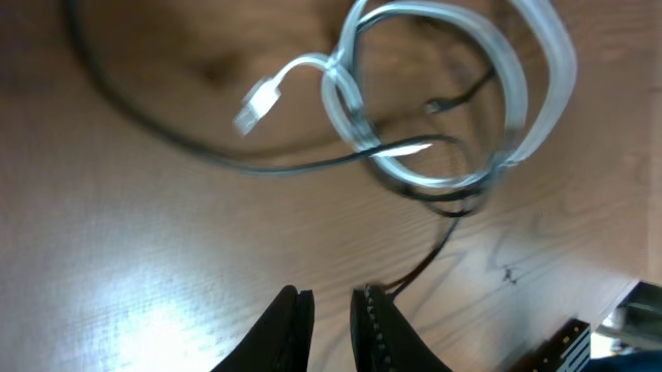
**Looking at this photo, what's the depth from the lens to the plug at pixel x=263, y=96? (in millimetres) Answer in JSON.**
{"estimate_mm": 211}

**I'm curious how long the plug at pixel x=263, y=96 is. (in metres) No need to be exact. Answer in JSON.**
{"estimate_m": 0.04}

